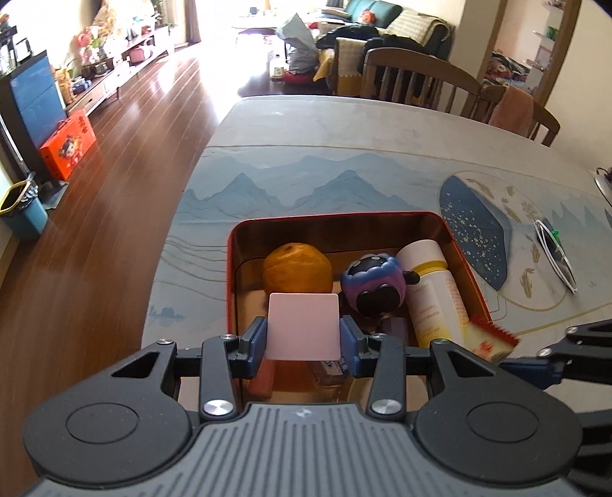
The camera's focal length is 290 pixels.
<question>Estimate the distance between the camera and the spot at pixel x=312, y=275. Use m. Number only.</question>
<answer>0.2</answer>
<question>Estimate the distance between the camera and the spot at pixel x=189, y=158. Use m. Number only.</question>
<answer>1.6</answer>
<question>Estimate the distance between the camera and the spot at pixel x=394, y=88. Use m. Number only.</question>
<answer>0.9</answer>
<question>Estimate the distance between the camera and the spot at pixel x=130, y=190. Use m. Number only.</question>
<answer>1.4</answer>
<question>Estimate the distance between the camera and the spot at pixel x=410, y=48. Use m. Number only.</question>
<answer>1.4</answer>
<question>Estimate the distance between the camera and the spot at pixel x=157, y=155. Use m. Number only.</question>
<answer>1.6</answer>
<question>The spot at pixel x=157, y=155 to the spot at pixel x=410, y=48, how far? Use m. Number only.</question>
<answer>1.8</answer>
